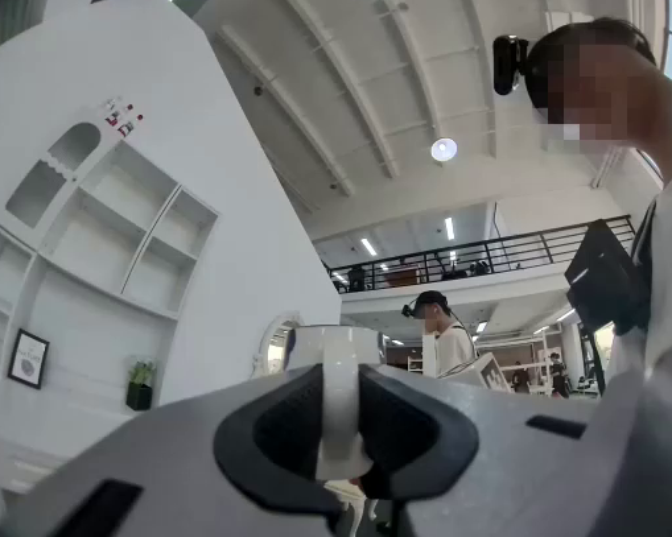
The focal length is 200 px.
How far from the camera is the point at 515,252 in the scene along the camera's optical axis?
138.77 inches

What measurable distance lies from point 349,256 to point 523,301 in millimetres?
5261

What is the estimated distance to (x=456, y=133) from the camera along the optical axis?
4034 mm

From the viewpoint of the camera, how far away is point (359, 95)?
363.5 centimetres

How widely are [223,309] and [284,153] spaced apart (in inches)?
203.91

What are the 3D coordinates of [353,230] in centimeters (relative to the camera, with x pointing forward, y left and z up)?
(573.8, -50.1, 112.9)

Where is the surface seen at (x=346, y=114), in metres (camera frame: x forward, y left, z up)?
(4.149, -0.246, 3.809)

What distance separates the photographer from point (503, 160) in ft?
13.450

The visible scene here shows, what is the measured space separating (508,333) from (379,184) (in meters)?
6.642

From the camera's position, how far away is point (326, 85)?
3531 mm

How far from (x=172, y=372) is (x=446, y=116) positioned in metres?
6.284

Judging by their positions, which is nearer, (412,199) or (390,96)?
(390,96)

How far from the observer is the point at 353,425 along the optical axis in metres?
0.093

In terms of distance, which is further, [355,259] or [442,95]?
[355,259]

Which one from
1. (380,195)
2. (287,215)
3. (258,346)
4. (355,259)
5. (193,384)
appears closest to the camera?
(193,384)

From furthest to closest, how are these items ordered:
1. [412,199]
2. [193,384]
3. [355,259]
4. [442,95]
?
[355,259]
[412,199]
[442,95]
[193,384]

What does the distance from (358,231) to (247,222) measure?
4547mm

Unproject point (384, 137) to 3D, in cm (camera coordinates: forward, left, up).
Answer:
(462.8, -128.8, 348.5)

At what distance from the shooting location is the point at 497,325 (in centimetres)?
476.8

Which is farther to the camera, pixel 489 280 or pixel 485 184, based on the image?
pixel 485 184

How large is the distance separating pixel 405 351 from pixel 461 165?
6.777m

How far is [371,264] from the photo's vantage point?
5010 millimetres

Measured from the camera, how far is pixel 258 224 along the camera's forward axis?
1.641 metres
